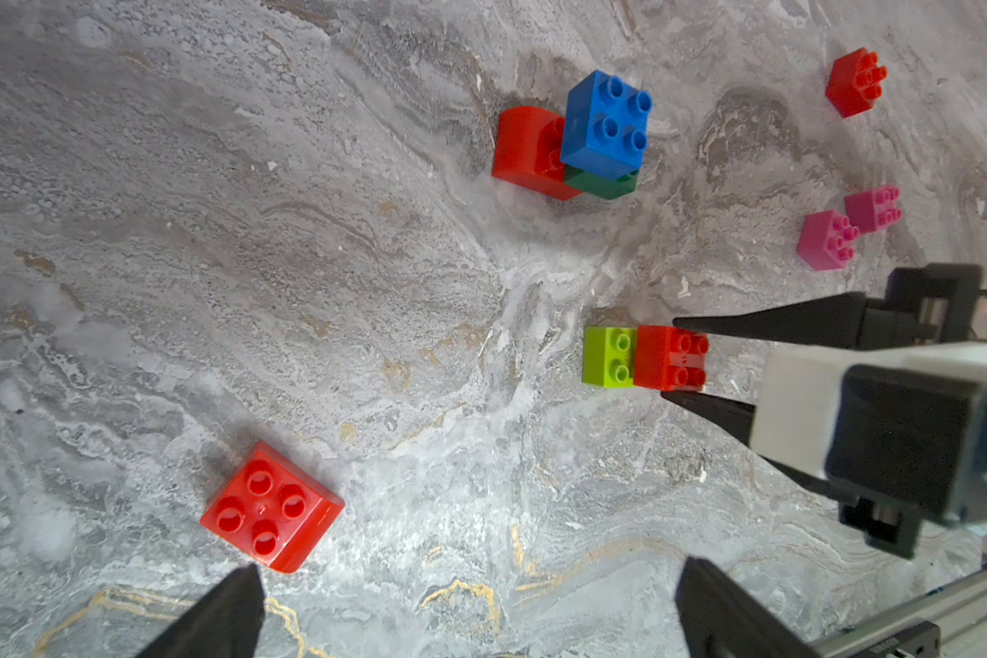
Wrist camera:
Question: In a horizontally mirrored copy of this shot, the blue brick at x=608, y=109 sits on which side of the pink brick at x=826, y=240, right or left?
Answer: right

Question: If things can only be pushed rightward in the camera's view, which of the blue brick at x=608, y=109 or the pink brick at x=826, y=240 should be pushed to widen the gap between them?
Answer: the pink brick

